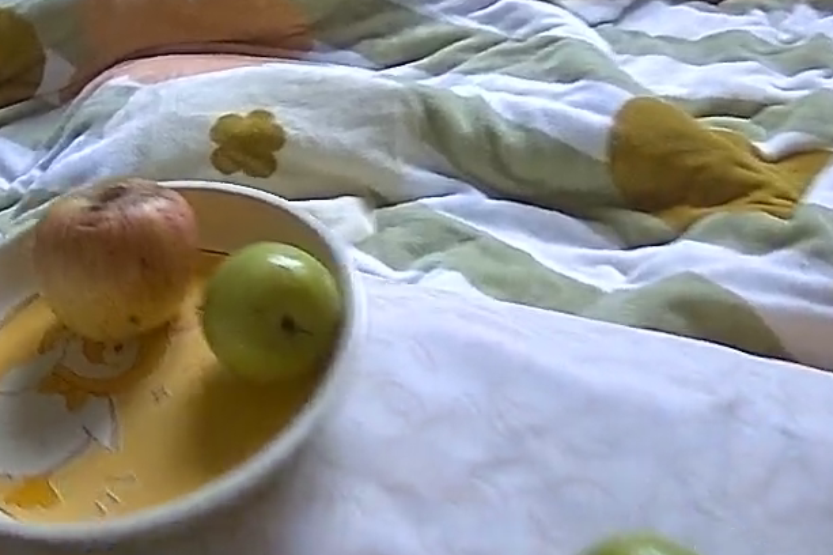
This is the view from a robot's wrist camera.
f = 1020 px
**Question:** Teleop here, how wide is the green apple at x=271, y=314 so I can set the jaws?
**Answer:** ~0.053 m

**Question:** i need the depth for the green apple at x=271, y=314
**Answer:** ~0.368 m

